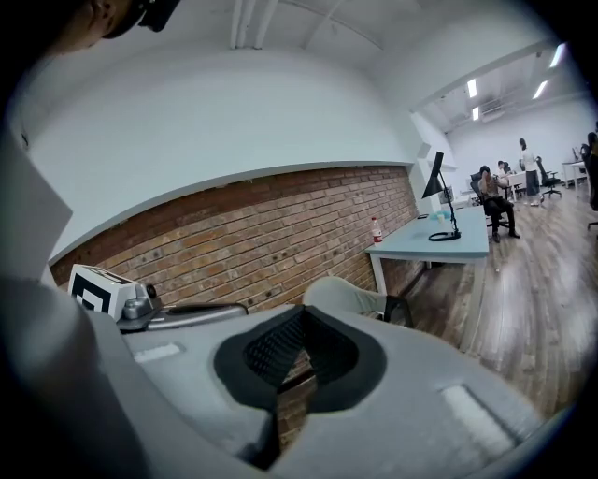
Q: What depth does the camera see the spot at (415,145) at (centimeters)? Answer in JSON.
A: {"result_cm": 128.7}
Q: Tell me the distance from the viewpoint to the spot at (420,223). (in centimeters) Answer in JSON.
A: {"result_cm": 115.8}
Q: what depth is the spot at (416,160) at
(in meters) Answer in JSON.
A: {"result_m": 1.367}
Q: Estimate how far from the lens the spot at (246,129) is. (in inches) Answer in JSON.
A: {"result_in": 24.2}
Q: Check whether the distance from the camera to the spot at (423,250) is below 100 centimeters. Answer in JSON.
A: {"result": true}
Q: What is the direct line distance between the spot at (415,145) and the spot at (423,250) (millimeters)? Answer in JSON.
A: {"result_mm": 1539}
